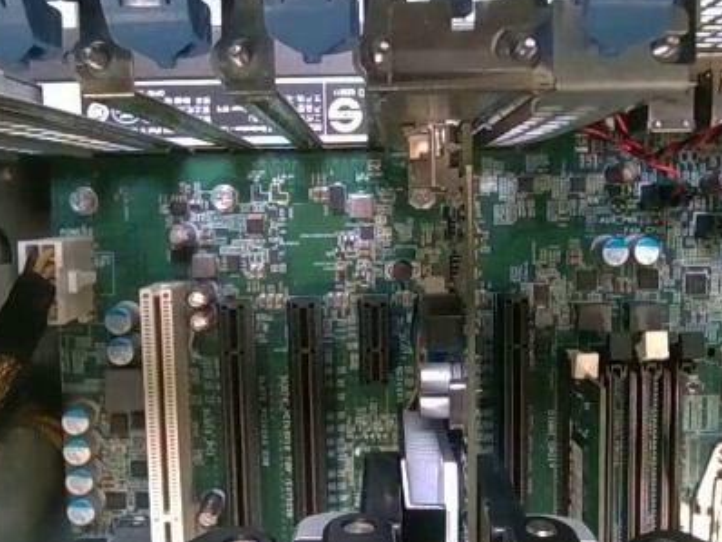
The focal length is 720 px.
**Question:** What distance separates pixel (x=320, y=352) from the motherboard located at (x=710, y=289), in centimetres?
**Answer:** 11.9 centimetres

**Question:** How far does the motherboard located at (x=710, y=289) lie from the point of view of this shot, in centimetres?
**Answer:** 21.3 centimetres

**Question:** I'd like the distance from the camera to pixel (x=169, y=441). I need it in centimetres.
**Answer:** 20.8 centimetres

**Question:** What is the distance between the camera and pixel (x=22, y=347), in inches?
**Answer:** 6.1 inches

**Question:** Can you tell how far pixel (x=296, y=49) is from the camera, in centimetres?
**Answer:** 9.4 centimetres

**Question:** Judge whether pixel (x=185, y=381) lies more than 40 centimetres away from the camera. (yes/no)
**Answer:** No

